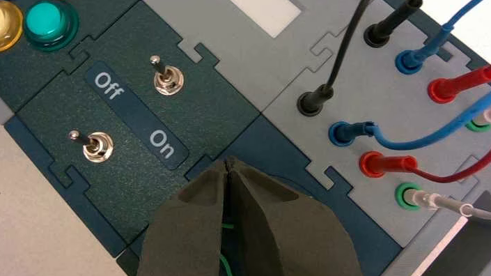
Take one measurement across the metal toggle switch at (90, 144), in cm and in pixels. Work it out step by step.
Physical size ≈ 1.5 cm
Opposite edges: (89, 160), (91, 133)
Apparent size = √((91 - 89)² + (160 - 133)²) = 27 px
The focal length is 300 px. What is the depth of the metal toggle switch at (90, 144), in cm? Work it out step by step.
Depth = focal length · physical size / apparent size = 300 · 1.5 / 27 = 16.7 cm
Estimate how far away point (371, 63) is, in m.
0.17
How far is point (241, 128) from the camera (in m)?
0.16
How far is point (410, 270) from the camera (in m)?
0.15
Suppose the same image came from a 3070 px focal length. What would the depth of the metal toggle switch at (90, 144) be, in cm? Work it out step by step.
Depth = focal length · physical size / apparent size = 3070 · 1.5 / 27 = 170.6 cm
